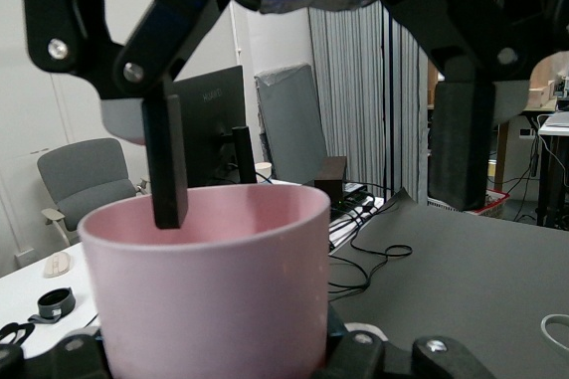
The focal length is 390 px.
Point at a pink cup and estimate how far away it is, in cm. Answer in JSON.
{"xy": [213, 305], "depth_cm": 8.4}
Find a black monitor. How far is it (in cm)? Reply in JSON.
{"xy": [217, 142], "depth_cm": 95.0}
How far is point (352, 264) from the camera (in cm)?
88.9
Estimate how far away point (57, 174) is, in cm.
201.6
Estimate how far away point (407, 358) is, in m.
0.11
